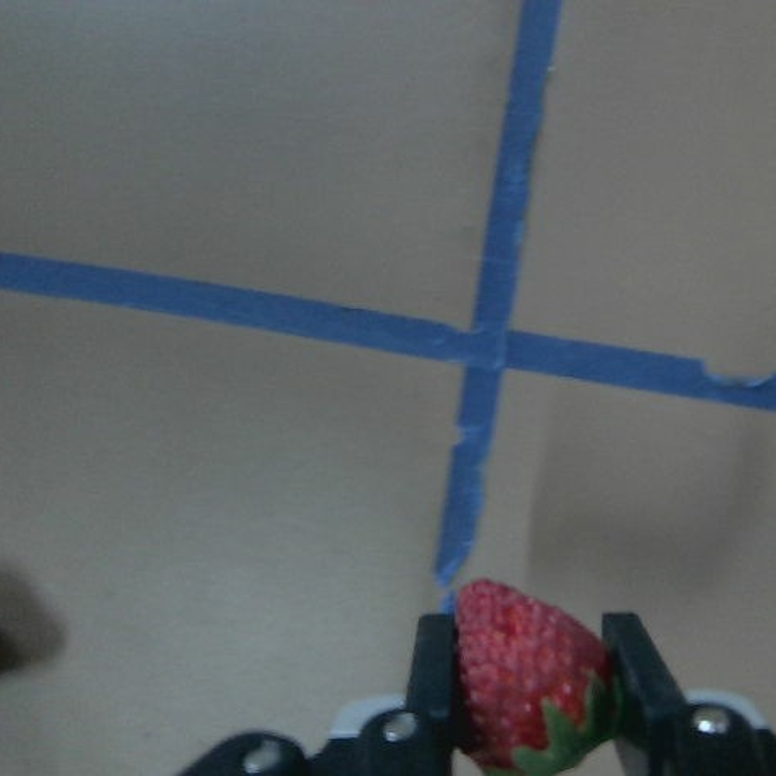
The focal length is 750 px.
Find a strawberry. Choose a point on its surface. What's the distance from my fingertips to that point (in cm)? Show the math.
Where the fingertips would meet: at (529, 660), depth: about 16.0 cm
Strawberry: at (540, 687), depth: about 12.6 cm
Forward = object depth - fingertip depth = 12.6 - 16.0 = -3.4 cm
Right of the fingertips: about -0.1 cm
Down from the fingertips: about -0.8 cm
Total distance = sqrt(forward^2 + right^2 + down^2) = sqrt((-3.4)^2 + (-0.1)^2 + (-0.8)^2) = 3.5 cm
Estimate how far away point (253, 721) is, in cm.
20.2
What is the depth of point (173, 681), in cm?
20.3
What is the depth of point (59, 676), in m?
0.21
